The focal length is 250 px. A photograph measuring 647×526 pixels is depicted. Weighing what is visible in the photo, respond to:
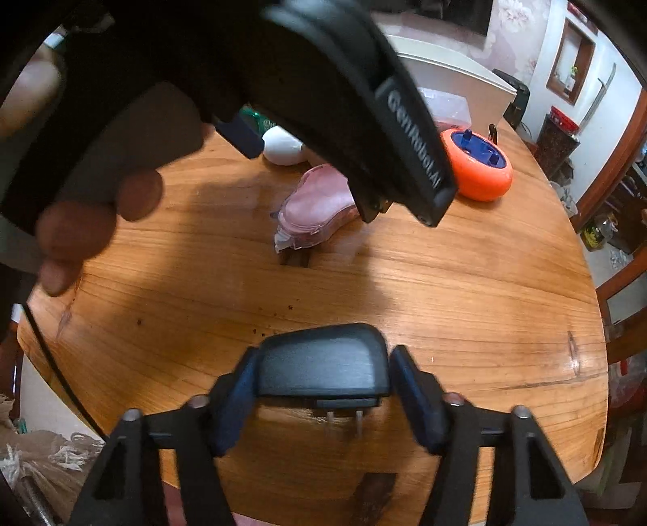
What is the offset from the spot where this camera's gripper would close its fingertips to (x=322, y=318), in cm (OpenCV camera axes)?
(-0.4, -1.9, 0.4)

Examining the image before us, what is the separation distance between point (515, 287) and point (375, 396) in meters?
0.131

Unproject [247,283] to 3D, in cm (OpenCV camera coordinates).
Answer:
(-4.7, -0.2, 14.2)

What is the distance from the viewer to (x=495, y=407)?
0.107m

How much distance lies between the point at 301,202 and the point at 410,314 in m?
0.092

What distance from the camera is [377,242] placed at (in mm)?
154

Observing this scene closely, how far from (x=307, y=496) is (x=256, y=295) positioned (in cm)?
11.4

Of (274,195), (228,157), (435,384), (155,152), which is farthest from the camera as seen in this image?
(228,157)

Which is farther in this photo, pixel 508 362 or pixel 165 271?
pixel 165 271

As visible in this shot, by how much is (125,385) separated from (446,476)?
17.3cm

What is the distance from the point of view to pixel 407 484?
0.304 feet

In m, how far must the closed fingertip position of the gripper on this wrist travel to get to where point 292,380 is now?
0.036

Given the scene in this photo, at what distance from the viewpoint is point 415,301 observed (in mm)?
137

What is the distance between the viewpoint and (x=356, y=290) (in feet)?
0.458

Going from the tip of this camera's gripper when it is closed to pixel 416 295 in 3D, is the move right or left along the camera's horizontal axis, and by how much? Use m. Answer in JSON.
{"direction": "right", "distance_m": 0.051}

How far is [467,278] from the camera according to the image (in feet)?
0.470

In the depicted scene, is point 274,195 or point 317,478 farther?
point 274,195

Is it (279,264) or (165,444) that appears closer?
(165,444)

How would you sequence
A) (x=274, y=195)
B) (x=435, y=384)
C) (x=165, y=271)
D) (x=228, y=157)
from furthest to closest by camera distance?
(x=228, y=157) → (x=274, y=195) → (x=165, y=271) → (x=435, y=384)

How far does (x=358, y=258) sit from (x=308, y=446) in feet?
0.355

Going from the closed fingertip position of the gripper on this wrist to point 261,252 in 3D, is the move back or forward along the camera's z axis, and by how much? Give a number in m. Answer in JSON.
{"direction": "forward", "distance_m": 0.022}

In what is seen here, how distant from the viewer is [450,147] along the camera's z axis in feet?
0.513

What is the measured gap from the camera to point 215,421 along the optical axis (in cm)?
6.6

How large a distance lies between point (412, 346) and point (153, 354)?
152 millimetres

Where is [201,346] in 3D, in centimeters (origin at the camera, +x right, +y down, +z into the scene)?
(-7.0, 3.4, 12.5)

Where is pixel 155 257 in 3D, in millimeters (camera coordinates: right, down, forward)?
(-127, -21, 151)

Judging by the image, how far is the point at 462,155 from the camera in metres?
0.151
